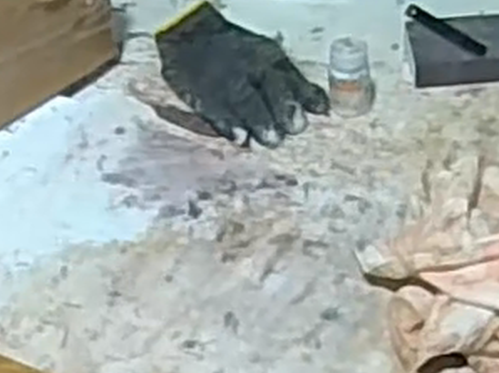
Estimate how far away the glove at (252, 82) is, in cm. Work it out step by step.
Edges: (178, 17), (293, 135)
Actual span ≈ 13.9 cm
Span in pixels = √((293 - 178)² + (135 - 17)²) = 165 px
Focal length ≈ 1040 px
Depth = focal length · actual span / span in pixels = 1040 · 13.9 / 165 = 87.6 cm
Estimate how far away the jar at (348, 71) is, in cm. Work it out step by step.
Edges: (351, 37), (351, 116)
Actual span ≈ 6.2 cm
Span in pixels = 116 - 37 = 79 px
Depth = focal length · actual span / span in pixels = 1040 · 6.2 / 79 = 81.6 cm
